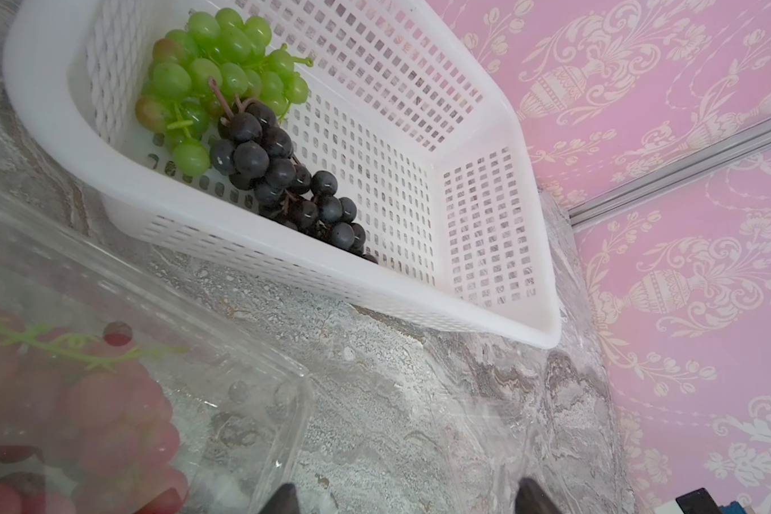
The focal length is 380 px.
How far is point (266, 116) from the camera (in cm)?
24.0
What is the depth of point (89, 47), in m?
0.132
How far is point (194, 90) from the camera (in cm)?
21.6
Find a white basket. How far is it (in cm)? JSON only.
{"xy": [408, 124], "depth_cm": 40.3}
